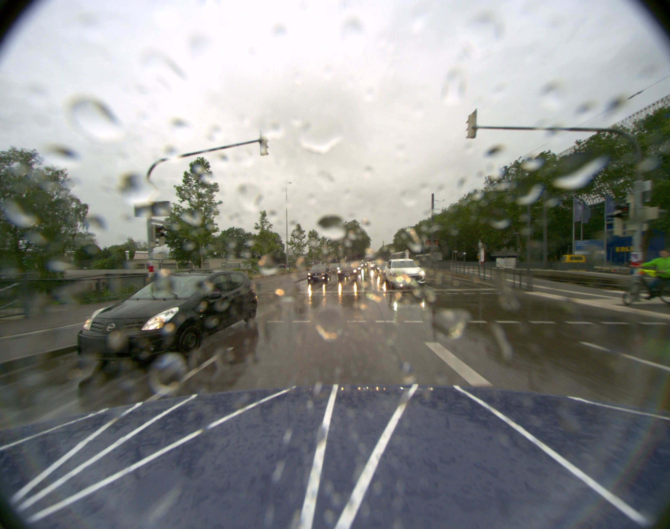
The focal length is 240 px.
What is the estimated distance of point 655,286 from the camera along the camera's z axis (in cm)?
683

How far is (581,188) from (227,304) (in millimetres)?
50288

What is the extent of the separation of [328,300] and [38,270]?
39737 mm

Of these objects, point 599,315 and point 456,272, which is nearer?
point 599,315

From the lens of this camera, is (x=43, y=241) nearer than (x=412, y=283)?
No

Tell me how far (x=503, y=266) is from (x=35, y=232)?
2190 inches

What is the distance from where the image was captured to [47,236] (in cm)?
2585

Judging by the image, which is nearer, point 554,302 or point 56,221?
point 554,302

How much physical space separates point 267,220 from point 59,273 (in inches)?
971

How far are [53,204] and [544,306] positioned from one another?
43.9m

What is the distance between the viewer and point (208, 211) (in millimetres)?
15862

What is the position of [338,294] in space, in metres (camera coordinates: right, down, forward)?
(0.10, 1.45, 12.34)

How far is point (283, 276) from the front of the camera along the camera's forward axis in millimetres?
25098

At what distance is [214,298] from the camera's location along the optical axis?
5181 millimetres

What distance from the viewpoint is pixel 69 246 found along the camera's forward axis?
28.4 meters

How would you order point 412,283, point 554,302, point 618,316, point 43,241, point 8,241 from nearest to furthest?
point 618,316
point 554,302
point 412,283
point 8,241
point 43,241

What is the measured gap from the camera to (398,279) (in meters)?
12.7

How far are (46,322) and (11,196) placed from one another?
34470mm

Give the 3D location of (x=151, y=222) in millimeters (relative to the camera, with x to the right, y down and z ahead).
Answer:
(-7455, -1801, 9466)

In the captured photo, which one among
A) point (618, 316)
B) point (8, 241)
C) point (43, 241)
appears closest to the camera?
point (618, 316)

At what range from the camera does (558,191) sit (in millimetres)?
36305

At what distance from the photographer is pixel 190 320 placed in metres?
3.91

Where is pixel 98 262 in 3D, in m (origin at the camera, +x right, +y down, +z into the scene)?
(-56.50, -1.13, 55.97)
